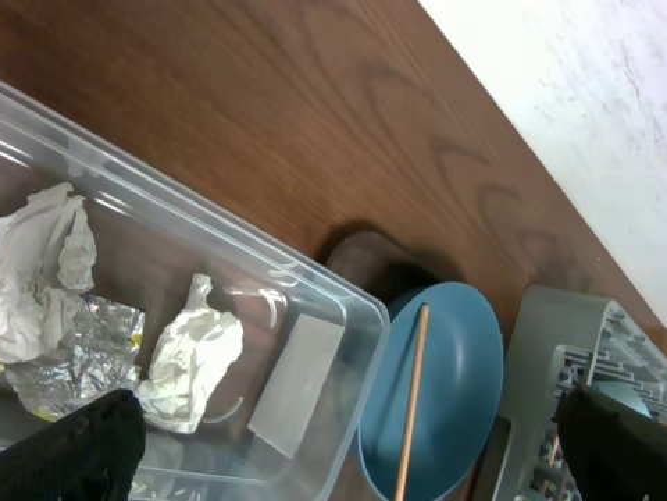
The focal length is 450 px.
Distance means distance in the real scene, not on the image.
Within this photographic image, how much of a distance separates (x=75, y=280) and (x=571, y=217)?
2.148 ft

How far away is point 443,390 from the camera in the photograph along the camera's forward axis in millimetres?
466

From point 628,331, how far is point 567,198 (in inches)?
7.95

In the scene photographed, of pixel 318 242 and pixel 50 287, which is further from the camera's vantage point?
pixel 318 242

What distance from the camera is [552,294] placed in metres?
0.565

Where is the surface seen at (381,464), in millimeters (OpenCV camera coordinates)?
(44, 195, 410)

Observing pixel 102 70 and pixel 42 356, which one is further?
pixel 102 70

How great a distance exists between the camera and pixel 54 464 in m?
0.072

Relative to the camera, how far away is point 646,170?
527mm

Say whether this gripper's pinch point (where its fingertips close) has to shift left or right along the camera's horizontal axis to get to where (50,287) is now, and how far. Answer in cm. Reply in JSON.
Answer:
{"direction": "left", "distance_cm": 13.7}

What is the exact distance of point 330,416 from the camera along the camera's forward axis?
283mm

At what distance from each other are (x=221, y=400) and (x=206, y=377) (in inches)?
1.92

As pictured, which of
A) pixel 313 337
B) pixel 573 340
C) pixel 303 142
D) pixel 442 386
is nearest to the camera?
pixel 313 337

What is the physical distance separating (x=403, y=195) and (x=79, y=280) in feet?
0.947

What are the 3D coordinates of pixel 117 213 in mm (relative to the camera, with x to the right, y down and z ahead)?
(-130, -22, 275)

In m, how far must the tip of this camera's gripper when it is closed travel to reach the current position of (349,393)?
0.195

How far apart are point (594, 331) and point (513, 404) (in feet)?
0.413

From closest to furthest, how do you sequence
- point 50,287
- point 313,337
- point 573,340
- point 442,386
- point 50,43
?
point 50,287, point 50,43, point 313,337, point 442,386, point 573,340

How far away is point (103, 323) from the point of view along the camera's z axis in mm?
257

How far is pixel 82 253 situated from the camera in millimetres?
232

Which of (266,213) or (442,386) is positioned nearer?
(266,213)

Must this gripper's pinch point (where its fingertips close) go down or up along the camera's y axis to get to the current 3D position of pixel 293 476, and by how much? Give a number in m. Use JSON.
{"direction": "down", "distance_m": 0.103}

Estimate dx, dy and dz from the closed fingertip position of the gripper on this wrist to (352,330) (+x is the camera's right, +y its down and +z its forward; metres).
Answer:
(0.011, 0.019, 0.203)

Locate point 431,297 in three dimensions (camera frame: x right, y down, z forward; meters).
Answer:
(0.090, 0.042, 0.408)

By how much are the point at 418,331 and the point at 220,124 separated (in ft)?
0.843

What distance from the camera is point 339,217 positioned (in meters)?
0.384

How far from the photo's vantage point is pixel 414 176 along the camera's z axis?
1.444 ft
